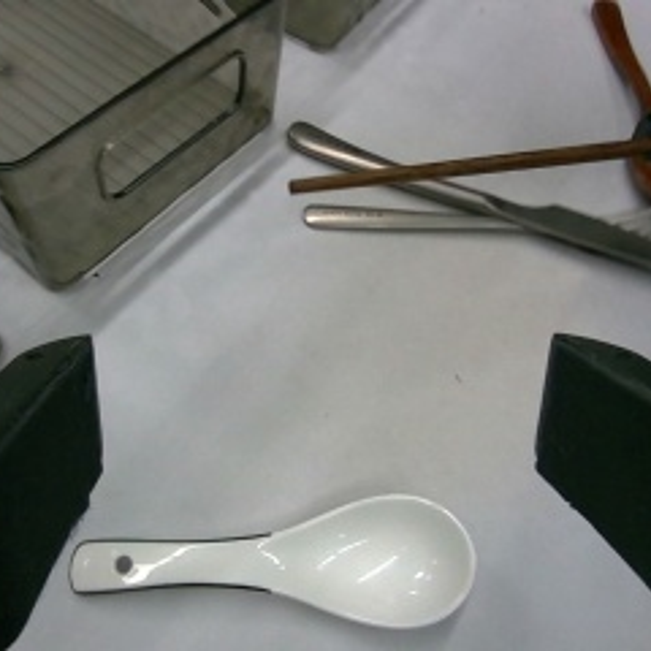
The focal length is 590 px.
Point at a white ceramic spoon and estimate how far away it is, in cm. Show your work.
Location: (307, 560)
Edge pixels: (71, 561), (476, 561)
Size in the image = 476 - 71 = 405 px
Real size ≈ 13.6 cm
Depth = focal length * real size / size in the image = 590 * 13.6 / 405 = 19.8 cm
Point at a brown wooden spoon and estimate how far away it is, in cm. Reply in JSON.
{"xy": [633, 69], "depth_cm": 34.6}
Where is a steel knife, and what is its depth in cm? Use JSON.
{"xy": [568, 226], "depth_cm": 28.2}
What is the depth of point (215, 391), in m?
0.24
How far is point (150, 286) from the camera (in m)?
0.26
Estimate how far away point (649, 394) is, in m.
0.08
